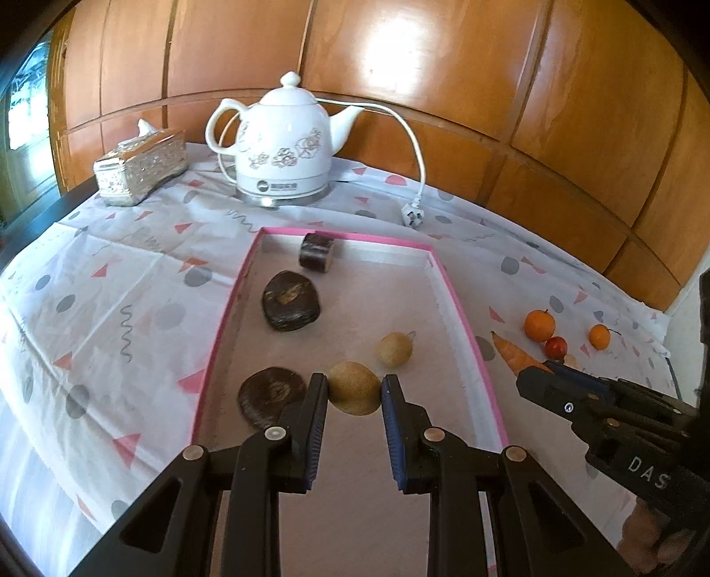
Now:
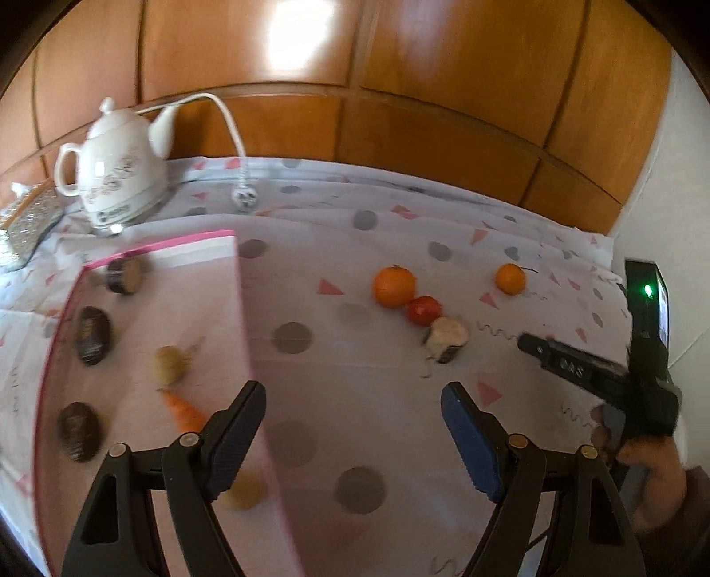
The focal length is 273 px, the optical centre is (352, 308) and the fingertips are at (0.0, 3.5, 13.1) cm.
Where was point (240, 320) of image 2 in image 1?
[463, 326]
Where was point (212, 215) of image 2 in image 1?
[391, 224]
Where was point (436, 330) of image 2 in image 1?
[567, 362]
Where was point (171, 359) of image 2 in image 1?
[406, 345]
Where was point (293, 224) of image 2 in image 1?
[462, 254]
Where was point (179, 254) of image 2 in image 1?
[369, 251]
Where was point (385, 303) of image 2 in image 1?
[533, 337]
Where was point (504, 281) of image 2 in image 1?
[595, 338]
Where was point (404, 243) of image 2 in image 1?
[535, 292]
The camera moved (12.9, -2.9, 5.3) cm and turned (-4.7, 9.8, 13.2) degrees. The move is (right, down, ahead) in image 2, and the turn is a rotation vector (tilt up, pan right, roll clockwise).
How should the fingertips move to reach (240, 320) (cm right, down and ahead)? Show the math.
Same point in image 1: (463, 326)
Lens distortion: too large to triangulate
Estimated depth ~ 17.0 cm
Right of the camera ~ -7.4 cm
Down from the camera ~ 0.8 cm
Offset = (right, down, depth) - fingertips = (-7.4, 0.8, 17.0) - (0.0, 3.5, 13.1) = (-7.4, -2.7, 3.9) cm
Is that point where the fingertips would close? no
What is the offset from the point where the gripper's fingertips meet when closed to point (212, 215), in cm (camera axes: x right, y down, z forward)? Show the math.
Same point in image 1: (391, 224)
Lens distortion: too large to triangulate
Estimated depth ~ 27.1 cm
Right of the camera ~ -16.1 cm
Down from the camera ~ -10.7 cm
Offset = (right, down, depth) - fingertips = (-16.1, -10.7, 27.1) - (0.0, 3.5, 13.1) = (-16.1, -14.2, 14.0) cm
Is that point where the fingertips would close? no
